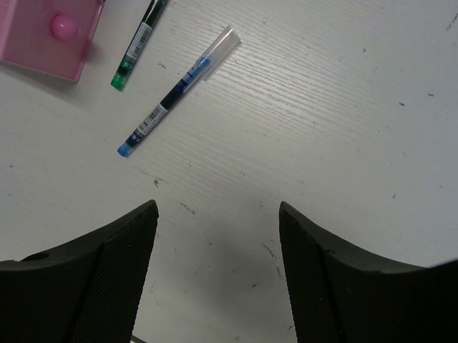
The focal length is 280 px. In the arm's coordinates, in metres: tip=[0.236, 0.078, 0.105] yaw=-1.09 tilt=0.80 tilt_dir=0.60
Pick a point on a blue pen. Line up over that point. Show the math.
Blue pen: at (227, 41)
Spot straight below the gripper: (235, 184)
Offset right in the image ≈ -0.007 m
Offset up in the image ≈ 0.120 m
Image right, in the arm's axes = (cos(yaw), sin(yaw)) = (cos(-1.09), sin(-1.09)) = (0.462, -0.887)
Image up, in the arm's axes = (-sin(yaw), cos(yaw)) = (0.887, 0.462)
Move = offset right × image right + offset up × image up = -0.007 × (0.462, -0.887) + 0.120 × (0.887, 0.462) = (0.103, 0.062) m
Target = tip + move = (0.236, 0.078) + (0.103, 0.062) = (0.339, 0.140) m
Distance to move = √(0.103² + 0.062²) = 0.120 m
Lined up before moving (within 0.02 m)? 0.120 ≥ 0.02, so no
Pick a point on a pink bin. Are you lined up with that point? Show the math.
Pink bin: at (46, 35)
Spot straight below the gripper: (235, 184)
Offset right in the image ≈ -0.135 m
Offset up in the image ≈ 0.112 m
Image right, in the arm's axes = (cos(yaw), sin(yaw)) = (cos(-1.09), sin(-1.09)) = (0.462, -0.887)
Image up, in the arm's axes = (-sin(yaw), cos(yaw)) = (0.887, 0.462)
Move = offset right × image right + offset up × image up = -0.135 × (0.462, -0.887) + 0.112 × (0.887, 0.462) = (0.037, 0.171) m
Target = tip + move = (0.236, 0.078) + (0.037, 0.171) = (0.273, 0.249) m
Distance to move = √(0.037² + 0.171²) = 0.175 m
Lined up (within 0.02 m)? 0.175 ≥ 0.02, so no
